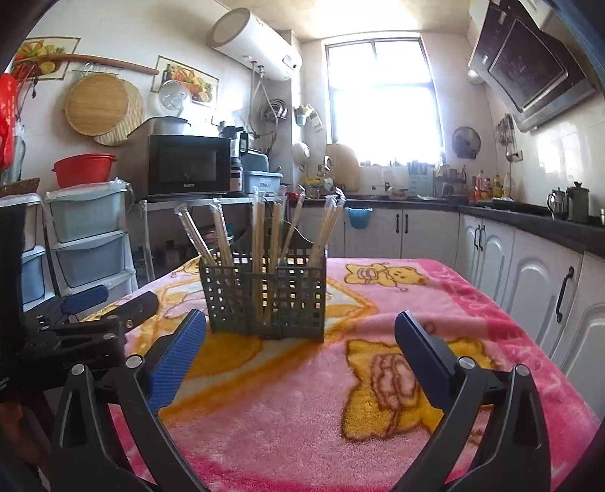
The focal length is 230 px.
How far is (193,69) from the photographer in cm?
113.0

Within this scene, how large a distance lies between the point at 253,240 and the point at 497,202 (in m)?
1.141

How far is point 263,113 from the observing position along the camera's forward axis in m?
1.826

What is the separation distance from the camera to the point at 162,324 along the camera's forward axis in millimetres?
328

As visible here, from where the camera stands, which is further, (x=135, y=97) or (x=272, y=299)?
(x=135, y=97)

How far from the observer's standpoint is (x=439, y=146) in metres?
1.726

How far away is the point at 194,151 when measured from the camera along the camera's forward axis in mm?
861

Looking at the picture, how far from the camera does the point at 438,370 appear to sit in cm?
6.6

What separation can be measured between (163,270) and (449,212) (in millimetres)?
1746

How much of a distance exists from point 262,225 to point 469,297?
42.3cm

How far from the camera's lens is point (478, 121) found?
1402mm

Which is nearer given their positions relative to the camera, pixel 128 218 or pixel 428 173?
pixel 128 218

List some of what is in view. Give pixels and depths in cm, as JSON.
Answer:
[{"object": "holder", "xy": [265, 299], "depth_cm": 31.0}]

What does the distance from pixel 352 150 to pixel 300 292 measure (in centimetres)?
206.2

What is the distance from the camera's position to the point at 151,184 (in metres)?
0.757

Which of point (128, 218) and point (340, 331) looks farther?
point (128, 218)

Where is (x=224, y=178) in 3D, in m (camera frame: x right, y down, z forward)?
(-0.341, -0.317, 0.975)

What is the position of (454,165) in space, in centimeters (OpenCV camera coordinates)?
(135.3, -73.4, 161.2)
